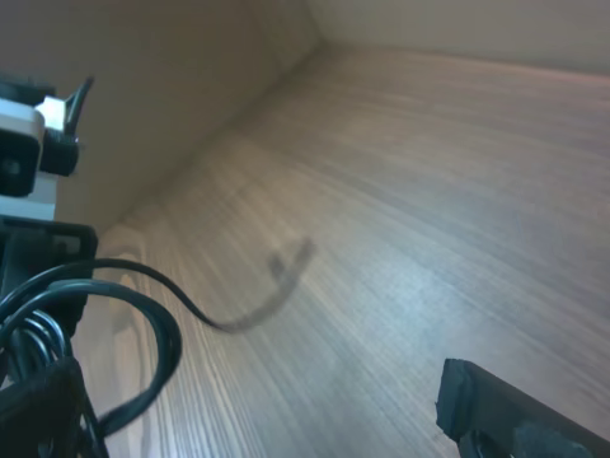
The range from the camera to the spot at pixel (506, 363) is 32.1 centimeters.
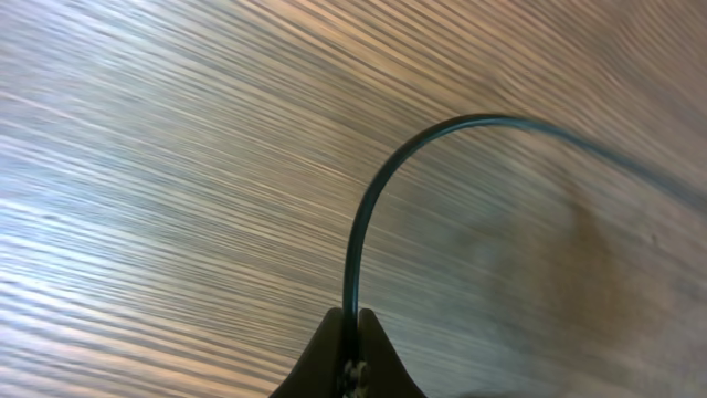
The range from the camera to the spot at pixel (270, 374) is 16.0 centimeters.
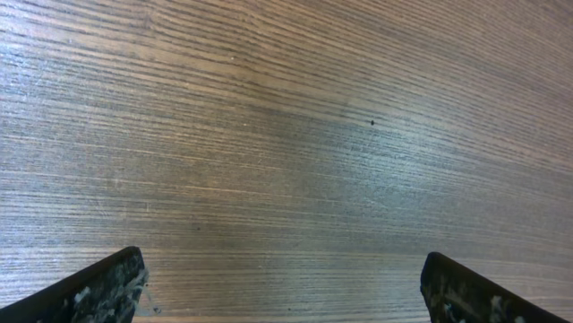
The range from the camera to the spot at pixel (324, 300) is 18.9 centimeters.
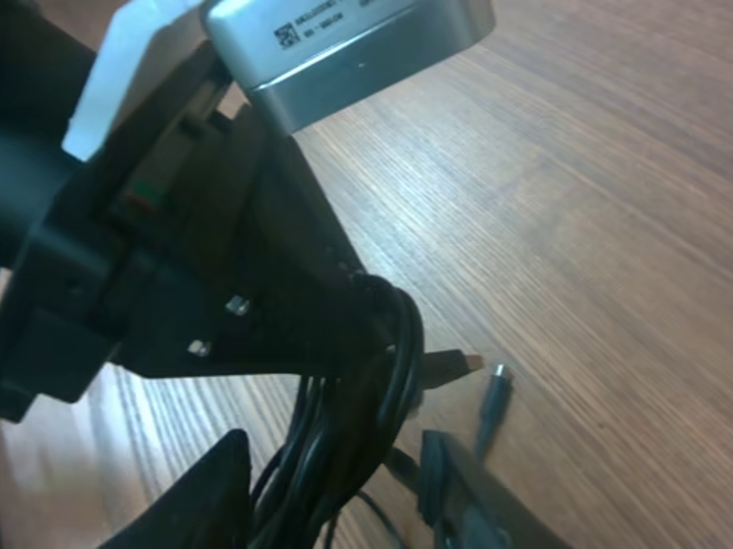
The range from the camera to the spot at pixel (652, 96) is 31.0 centimeters.
